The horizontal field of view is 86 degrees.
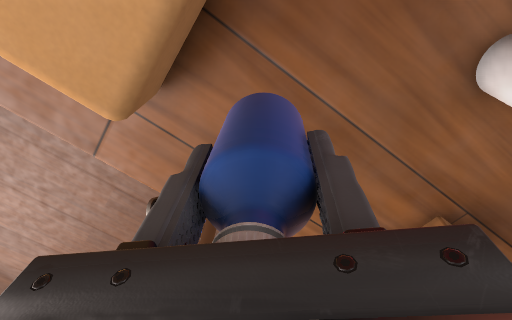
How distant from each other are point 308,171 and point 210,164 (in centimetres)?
4.0

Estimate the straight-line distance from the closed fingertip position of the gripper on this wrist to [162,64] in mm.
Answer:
141

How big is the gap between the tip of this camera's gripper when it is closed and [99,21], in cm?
14.8

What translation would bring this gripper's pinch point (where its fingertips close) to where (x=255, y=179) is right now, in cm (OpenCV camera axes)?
(-0.3, 1.1, -5.3)

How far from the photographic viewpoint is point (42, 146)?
4.324 feet

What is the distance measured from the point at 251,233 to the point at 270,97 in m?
0.10

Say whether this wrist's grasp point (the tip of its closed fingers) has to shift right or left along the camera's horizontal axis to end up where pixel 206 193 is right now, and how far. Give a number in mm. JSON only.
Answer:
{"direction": "left", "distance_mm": 23}

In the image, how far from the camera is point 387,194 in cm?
35.8

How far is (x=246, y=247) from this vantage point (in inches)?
2.55

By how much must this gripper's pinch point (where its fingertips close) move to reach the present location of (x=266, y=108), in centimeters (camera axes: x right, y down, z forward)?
(0.3, -2.3, -1.1)

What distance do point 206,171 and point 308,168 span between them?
0.136 ft

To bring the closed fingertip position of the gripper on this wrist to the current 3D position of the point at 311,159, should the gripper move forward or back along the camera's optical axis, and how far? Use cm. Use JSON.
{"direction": "back", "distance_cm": 3.0}

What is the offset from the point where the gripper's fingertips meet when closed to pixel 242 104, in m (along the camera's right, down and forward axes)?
(-0.011, -0.028, 0.003)

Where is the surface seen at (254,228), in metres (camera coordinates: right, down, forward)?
(0.000, 0.021, 0.085)

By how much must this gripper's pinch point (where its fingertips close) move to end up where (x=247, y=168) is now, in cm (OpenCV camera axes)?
(-0.6, 0.7, -5.1)

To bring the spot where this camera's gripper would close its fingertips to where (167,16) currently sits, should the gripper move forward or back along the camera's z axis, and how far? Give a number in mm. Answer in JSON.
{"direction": "forward", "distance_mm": 36}

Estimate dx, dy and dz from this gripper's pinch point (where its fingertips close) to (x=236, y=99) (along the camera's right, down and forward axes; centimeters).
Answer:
(-2.5, -6.3, 15.2)

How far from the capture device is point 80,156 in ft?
4.38

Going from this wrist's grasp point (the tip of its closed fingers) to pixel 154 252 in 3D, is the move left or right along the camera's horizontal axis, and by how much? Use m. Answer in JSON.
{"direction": "left", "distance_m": 0.028}

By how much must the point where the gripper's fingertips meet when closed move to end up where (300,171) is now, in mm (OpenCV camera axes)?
(14, 8, -46)
